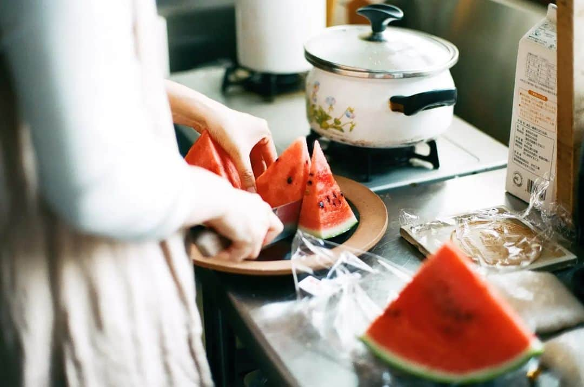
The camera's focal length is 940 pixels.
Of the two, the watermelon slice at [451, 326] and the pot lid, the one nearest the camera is the watermelon slice.
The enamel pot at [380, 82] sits 121 cm from the camera.
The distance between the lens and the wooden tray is 107 cm.
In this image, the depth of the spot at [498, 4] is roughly 151 cm.
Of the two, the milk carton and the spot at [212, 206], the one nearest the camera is the spot at [212, 206].
